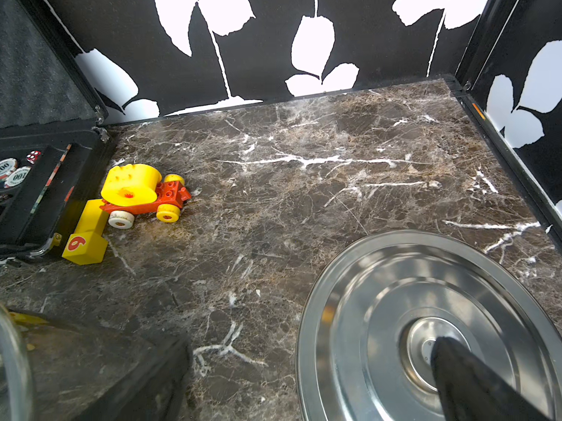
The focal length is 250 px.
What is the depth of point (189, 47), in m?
0.409
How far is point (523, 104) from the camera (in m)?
0.409
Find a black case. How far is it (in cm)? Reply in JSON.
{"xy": [11, 34], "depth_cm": 32.0}
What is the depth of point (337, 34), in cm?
42.4
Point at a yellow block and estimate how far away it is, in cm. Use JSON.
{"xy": [132, 181], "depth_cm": 30.6}
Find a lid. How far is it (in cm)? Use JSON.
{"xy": [409, 287], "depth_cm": 27.1}
